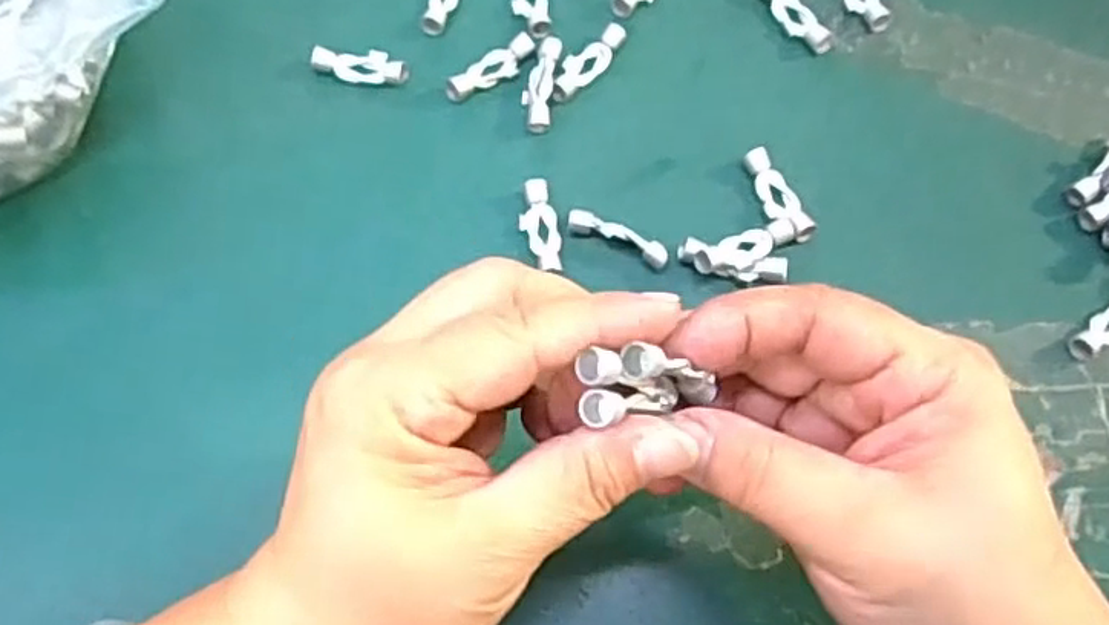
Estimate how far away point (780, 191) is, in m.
0.33
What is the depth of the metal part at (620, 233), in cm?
32.8
